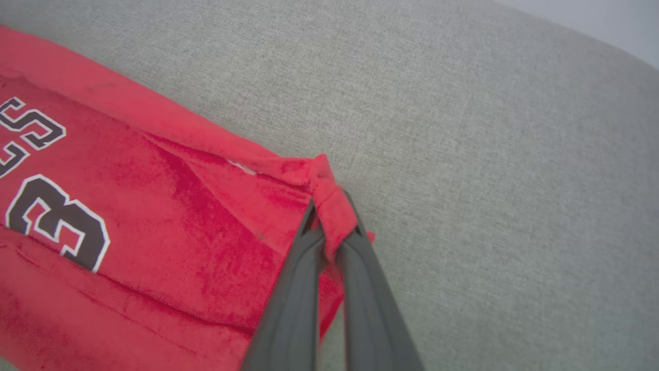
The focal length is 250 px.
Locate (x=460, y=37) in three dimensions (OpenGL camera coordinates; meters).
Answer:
(0.118, 0.128, -0.219)

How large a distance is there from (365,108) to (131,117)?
16.1 cm

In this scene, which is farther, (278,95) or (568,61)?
(568,61)

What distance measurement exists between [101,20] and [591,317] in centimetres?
43.2

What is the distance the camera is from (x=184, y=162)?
0.163 meters

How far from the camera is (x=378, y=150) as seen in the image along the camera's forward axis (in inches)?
6.81

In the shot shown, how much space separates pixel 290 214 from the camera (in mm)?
149

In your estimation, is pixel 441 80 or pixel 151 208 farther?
pixel 441 80

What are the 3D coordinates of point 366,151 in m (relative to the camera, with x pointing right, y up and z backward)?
(0.027, 0.021, -0.172)

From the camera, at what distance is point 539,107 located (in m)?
0.196

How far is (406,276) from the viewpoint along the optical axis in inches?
5.90

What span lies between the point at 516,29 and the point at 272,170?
0.270m

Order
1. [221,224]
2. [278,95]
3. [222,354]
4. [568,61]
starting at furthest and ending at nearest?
1. [568,61]
2. [278,95]
3. [221,224]
4. [222,354]

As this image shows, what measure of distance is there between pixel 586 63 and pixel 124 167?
1.299 ft

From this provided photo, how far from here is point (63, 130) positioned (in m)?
0.169

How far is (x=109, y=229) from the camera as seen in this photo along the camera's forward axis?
0.148 meters

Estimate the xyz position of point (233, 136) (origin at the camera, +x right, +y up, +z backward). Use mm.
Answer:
(-61, 29, -161)

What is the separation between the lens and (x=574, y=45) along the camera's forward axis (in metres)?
0.233

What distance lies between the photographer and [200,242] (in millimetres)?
148

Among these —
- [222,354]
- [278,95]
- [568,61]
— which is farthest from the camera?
[568,61]

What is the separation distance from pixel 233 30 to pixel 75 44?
13.3 centimetres

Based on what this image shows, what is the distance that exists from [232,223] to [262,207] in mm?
21
